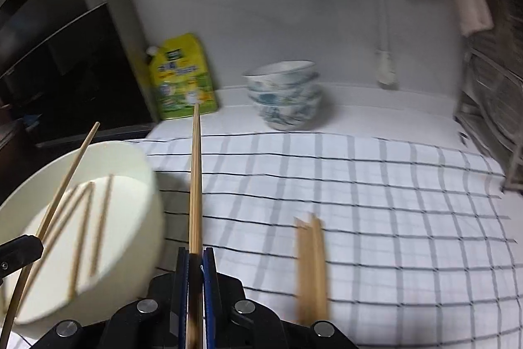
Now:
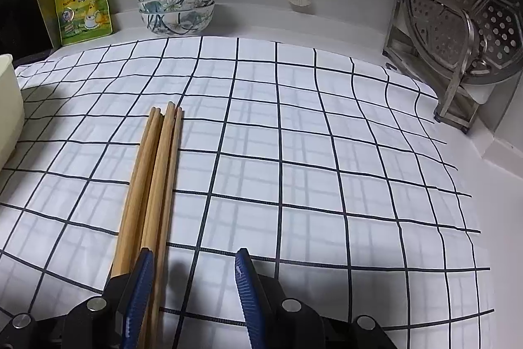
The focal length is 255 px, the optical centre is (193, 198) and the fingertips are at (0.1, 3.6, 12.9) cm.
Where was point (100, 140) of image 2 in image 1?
[256, 250]
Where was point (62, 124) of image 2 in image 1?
[209, 227]
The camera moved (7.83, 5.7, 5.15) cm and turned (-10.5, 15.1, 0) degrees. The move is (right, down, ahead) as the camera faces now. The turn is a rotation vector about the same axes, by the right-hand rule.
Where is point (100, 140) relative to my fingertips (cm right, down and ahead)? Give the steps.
Same point in image 1: (256, 250)
Lens distortion: too large to triangulate
Estimated depth ≈ 21.1 cm
Right of the camera ≈ -8.2 cm
Down from the camera ≈ -5.2 cm
Offset = (right, down, depth) - fingertips = (-8.2, -5.2, 21.1) - (0.1, 3.6, 12.9) = (-8.3, -8.8, 8.2) cm
Between the fingers? no
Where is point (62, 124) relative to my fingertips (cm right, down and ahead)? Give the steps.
Same point in image 1: (209, 227)
Lens distortion: too large to triangulate
Estimated depth ≈ 23.3 cm
Right of the camera ≈ -13.7 cm
Down from the camera ≈ -7.7 cm
Offset = (right, down, depth) - fingertips = (-13.7, -7.7, 23.3) - (0.1, 3.6, 12.9) = (-13.8, -11.3, 10.4) cm
Between the fingers? no
